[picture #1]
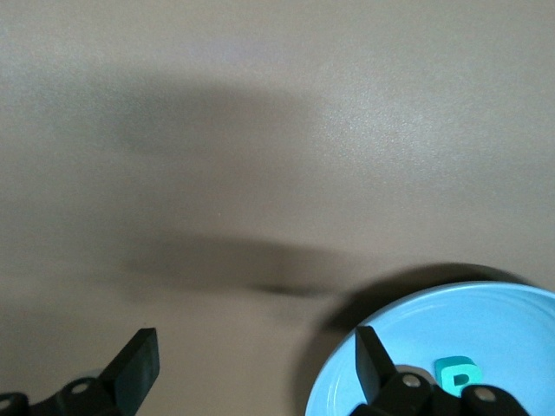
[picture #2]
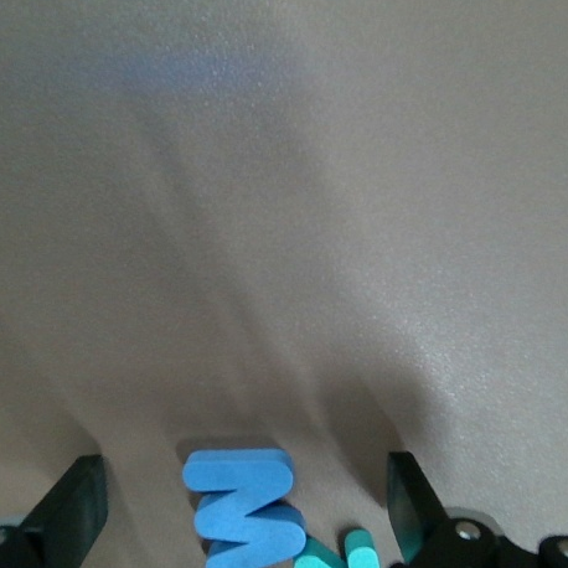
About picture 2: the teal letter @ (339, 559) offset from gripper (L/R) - right: 2.9 cm
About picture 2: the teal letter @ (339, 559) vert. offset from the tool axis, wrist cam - down: 2.4 cm
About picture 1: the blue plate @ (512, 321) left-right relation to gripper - right
